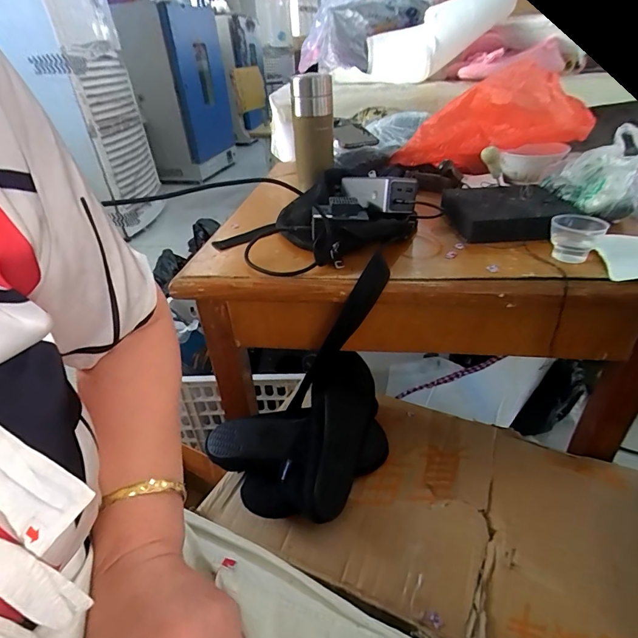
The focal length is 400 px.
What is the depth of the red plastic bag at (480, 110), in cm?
68.7
